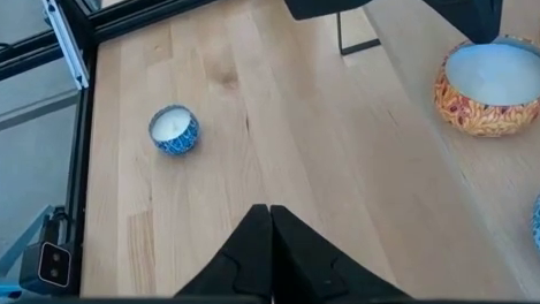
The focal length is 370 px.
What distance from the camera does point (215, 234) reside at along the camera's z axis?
409 mm

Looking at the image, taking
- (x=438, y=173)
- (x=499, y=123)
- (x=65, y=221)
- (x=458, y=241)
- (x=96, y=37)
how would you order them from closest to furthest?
(x=499, y=123), (x=458, y=241), (x=438, y=173), (x=65, y=221), (x=96, y=37)

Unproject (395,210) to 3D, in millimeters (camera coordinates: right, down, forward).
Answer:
(124, 58, 385)

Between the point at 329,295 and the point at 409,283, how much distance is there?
32.1 centimetres

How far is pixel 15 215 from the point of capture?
4.996 feet

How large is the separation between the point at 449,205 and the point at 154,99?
15.95 inches

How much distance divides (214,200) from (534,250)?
30.3 centimetres

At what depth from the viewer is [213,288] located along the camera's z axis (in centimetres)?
6.0

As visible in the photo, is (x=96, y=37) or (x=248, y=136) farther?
(x=96, y=37)

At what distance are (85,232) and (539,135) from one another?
456mm

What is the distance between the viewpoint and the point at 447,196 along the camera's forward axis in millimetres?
381

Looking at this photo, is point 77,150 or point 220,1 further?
point 220,1

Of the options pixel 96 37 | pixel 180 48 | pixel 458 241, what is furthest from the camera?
pixel 96 37

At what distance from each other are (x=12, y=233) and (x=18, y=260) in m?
0.203

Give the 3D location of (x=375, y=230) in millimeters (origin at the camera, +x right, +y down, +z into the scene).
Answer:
(103, 78, 377)

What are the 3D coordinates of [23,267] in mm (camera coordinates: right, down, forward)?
(-261, 122, 370)

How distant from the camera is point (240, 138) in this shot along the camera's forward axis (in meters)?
0.472

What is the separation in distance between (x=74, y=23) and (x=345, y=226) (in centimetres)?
55.2

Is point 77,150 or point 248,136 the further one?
point 77,150

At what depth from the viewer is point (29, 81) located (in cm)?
204.9

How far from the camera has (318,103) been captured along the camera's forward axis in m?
0.477

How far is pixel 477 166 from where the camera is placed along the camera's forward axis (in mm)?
239

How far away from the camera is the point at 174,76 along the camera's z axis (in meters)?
0.563
